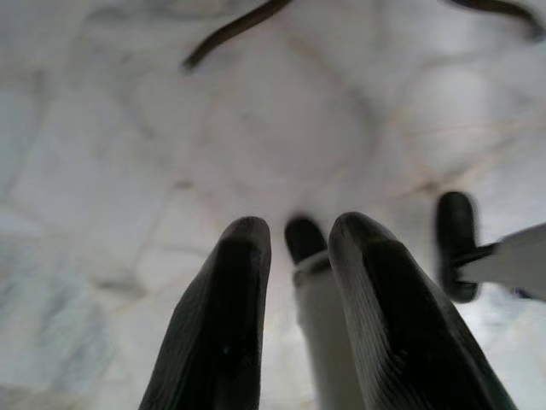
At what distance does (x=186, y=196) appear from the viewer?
692 millimetres

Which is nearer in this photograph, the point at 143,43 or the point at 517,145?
the point at 517,145

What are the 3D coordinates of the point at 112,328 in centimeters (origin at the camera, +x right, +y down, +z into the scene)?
(-32.9, 25.3, 71.2)

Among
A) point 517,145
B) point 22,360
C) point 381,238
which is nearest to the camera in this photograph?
point 381,238

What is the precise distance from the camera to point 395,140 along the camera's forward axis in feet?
2.111

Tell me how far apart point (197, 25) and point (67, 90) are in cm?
33.7

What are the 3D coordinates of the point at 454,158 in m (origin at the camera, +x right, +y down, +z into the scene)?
(0.328, -0.083, 0.631)

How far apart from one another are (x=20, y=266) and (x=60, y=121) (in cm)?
33.4

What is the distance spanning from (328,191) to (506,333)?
40.4cm

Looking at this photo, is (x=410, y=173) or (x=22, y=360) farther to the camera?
(x=22, y=360)

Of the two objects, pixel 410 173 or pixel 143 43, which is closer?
pixel 410 173

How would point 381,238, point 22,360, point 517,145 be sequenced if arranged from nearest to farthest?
point 381,238 < point 517,145 < point 22,360

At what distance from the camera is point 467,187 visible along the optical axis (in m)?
0.629

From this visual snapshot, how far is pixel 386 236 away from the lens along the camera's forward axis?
80mm

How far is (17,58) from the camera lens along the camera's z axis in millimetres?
817

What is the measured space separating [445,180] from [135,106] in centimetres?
65.5

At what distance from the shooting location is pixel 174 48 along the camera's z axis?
29.89 inches

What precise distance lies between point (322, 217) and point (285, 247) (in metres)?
0.090

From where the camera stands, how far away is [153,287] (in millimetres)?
696

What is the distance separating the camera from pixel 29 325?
752mm

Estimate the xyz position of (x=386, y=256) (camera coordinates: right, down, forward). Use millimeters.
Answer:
(22, 10, 69)

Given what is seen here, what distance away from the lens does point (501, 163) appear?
0.622m

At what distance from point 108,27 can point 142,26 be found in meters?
0.084
